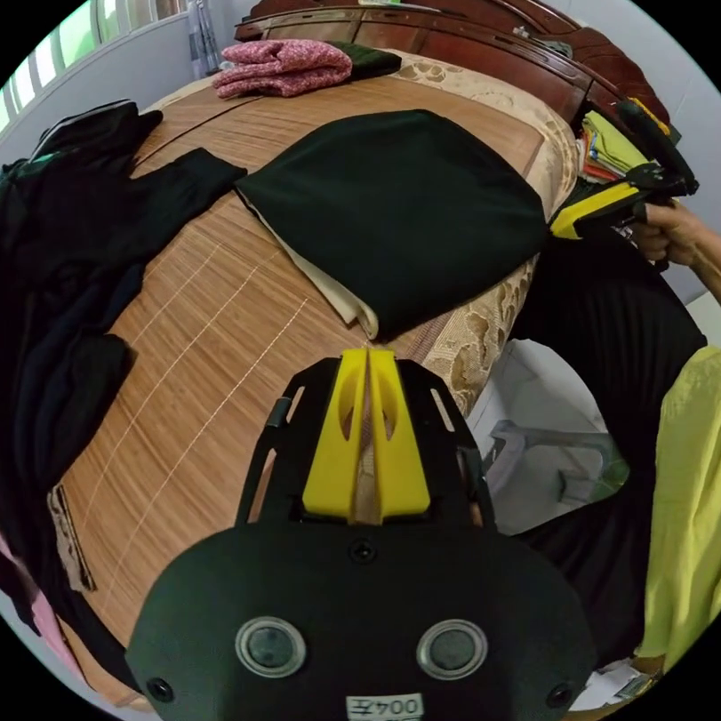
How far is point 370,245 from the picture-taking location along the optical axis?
197mm

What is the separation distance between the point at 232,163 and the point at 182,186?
95 millimetres

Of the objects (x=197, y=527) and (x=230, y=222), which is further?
(x=230, y=222)

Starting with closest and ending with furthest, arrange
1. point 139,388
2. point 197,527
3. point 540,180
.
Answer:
point 197,527 → point 139,388 → point 540,180

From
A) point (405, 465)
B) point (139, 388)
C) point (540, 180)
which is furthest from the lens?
point (540, 180)

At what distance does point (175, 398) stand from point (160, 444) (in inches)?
1.81

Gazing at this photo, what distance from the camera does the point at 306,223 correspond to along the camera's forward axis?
0.197 meters

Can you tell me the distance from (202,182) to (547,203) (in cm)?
61.4

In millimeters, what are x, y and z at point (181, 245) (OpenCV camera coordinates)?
(-232, -147, 255)

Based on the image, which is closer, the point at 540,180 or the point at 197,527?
the point at 197,527

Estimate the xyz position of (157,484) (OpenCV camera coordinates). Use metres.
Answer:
(-0.186, 0.115, 0.168)

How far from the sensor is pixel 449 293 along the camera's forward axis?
21.2 cm

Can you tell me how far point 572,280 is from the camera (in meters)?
0.300

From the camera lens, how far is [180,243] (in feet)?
0.842

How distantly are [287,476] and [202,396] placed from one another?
0.179m

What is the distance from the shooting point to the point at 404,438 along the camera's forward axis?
0.080 meters

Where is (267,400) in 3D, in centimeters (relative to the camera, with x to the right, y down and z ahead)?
(-7.9, 3.4, 20.2)

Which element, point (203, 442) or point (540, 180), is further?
point (540, 180)

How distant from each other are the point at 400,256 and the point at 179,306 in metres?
0.235

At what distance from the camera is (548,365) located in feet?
2.803

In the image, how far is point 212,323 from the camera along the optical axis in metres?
0.223

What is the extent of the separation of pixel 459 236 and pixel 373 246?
0.295ft

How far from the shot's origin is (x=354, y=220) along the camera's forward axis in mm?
200
